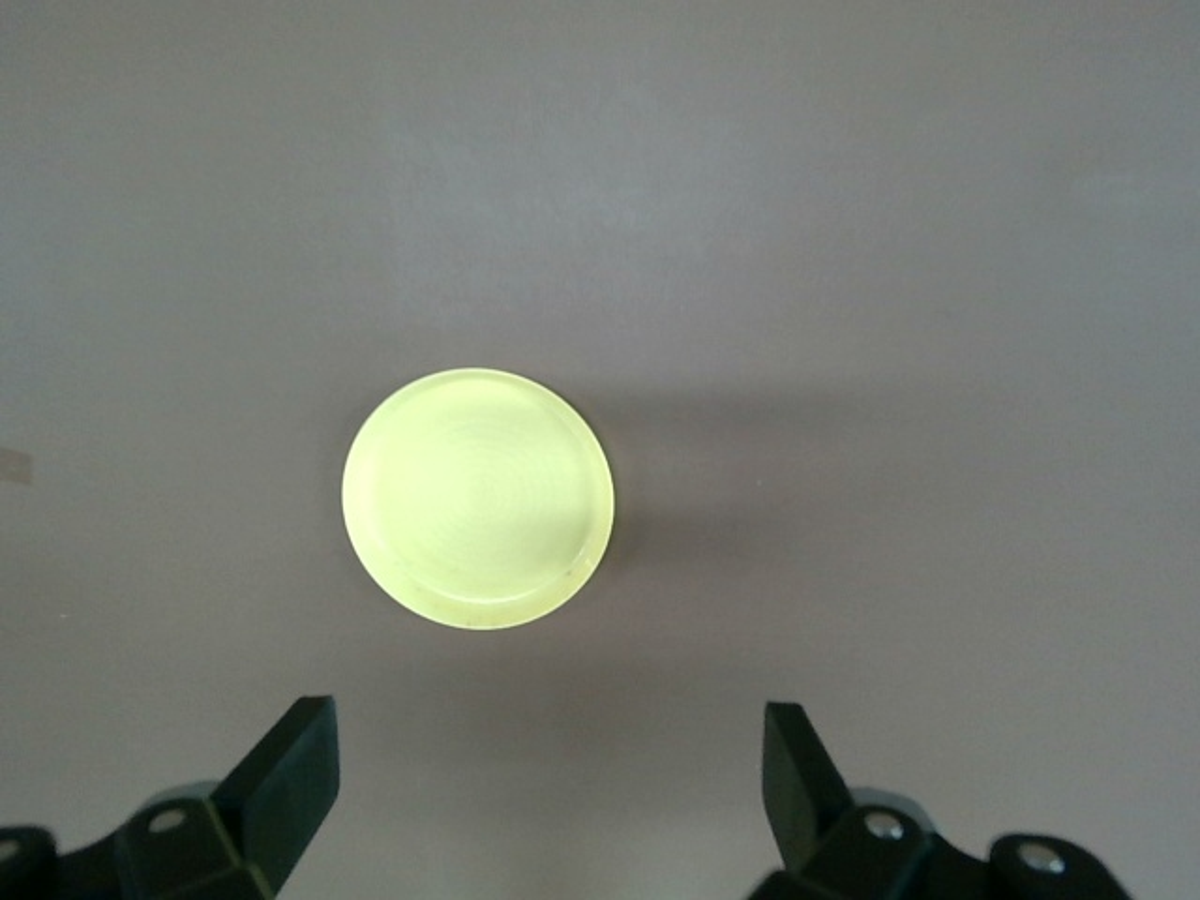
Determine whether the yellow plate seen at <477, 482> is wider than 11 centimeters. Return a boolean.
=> True
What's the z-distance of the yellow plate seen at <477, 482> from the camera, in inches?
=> Approximately 19.9 inches
